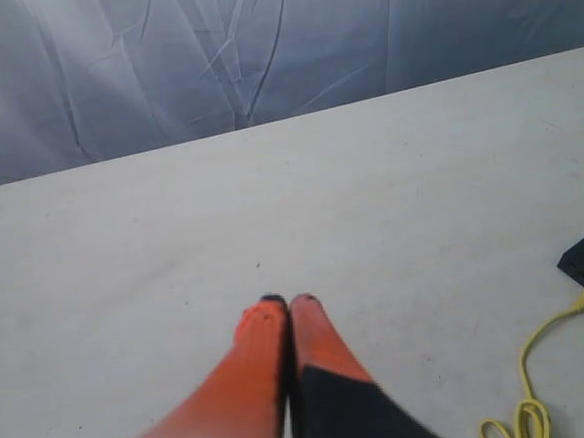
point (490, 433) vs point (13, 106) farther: Point (13, 106).
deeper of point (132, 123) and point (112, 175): Point (132, 123).
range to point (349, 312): 50.1 centimetres.
